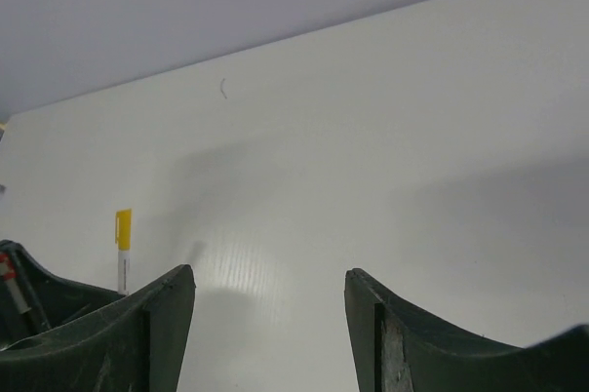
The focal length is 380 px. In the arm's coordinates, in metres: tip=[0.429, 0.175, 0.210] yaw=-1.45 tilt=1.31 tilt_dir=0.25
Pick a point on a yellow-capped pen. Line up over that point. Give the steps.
Yellow-capped pen: at (124, 235)
Going straight down, the gripper lands at: (381, 334)
Offset right in the picture ≈ -0.278 m
Offset up in the picture ≈ 0.121 m
Picture right, in the arm's axes = (cos(yaw), sin(yaw)) = (cos(-1.45), sin(-1.45)) = (0.121, -0.993)
Picture up, in the arm's axes = (-sin(yaw), cos(yaw)) = (0.993, 0.121)
Move = offset right × picture right + offset up × picture up = -0.278 × (0.121, -0.993) + 0.121 × (0.993, 0.121) = (0.087, 0.291) m
Target = tip + move = (0.429, 0.175) + (0.087, 0.291) = (0.516, 0.466) m
Length of the move = √(0.087² + 0.291²) = 0.304 m
Lined up before the move (within 0.02 m)? 0.304 ≥ 0.02, so no
